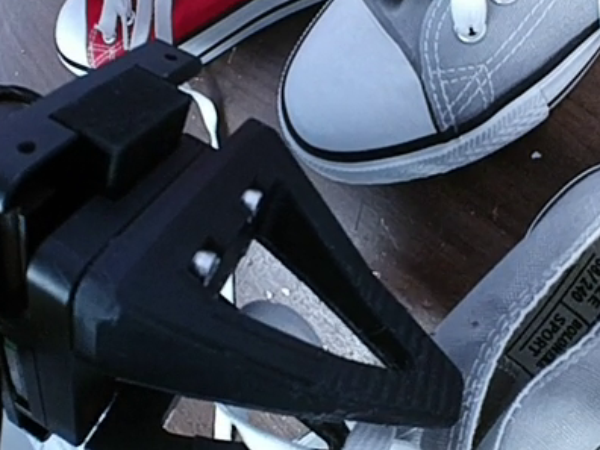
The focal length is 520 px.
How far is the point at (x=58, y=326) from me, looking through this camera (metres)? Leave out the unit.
0.083
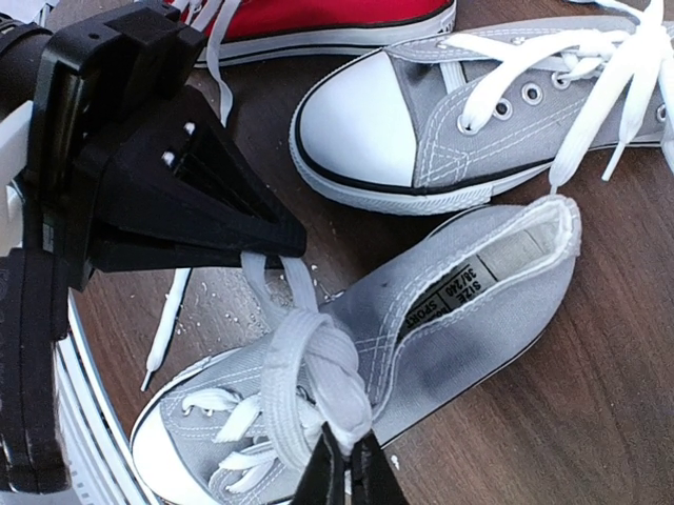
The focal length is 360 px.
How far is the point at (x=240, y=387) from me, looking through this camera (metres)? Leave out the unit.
0.134
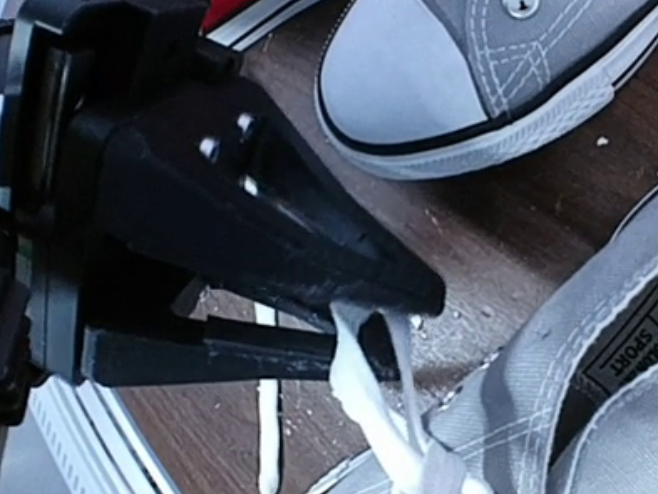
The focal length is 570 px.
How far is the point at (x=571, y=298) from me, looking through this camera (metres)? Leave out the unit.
0.117
